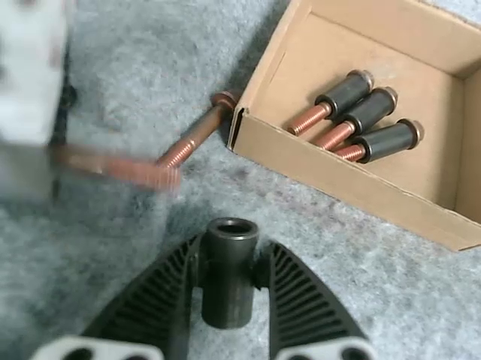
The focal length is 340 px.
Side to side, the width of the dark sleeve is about 0.019 meters.
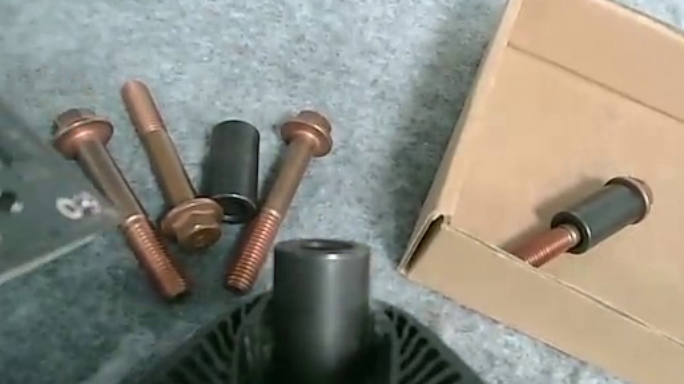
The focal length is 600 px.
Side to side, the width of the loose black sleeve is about 0.020 meters.
